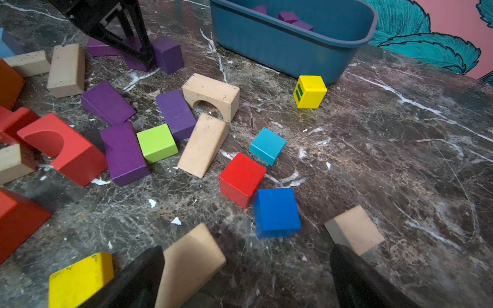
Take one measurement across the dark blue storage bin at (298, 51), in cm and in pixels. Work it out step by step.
Real size ≈ 20.4 cm
Edges: (218, 41), (367, 41)
Size in pixels = 367 − 218 = 149 px
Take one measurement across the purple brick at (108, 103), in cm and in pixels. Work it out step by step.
Real size ≈ 3.3 cm
Edges: (96, 115), (119, 94)
Size in pixels = √((119 − 96)² + (115 − 94)²) = 31 px
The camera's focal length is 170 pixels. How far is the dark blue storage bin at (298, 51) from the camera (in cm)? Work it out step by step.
Distance from the camera = focal length × real size / size in pixels = 170 × 20.4 / 149 = 23.3 cm
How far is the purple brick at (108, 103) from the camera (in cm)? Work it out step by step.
Distance from the camera = focal length × real size / size in pixels = 170 × 3.3 / 31 = 18.1 cm
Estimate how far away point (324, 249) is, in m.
0.148
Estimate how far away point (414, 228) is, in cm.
16.4
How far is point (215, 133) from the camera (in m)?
0.178
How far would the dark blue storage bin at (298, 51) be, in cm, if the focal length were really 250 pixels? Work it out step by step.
Distance from the camera = focal length × real size / size in pixels = 250 × 20.4 / 149 = 34.2 cm
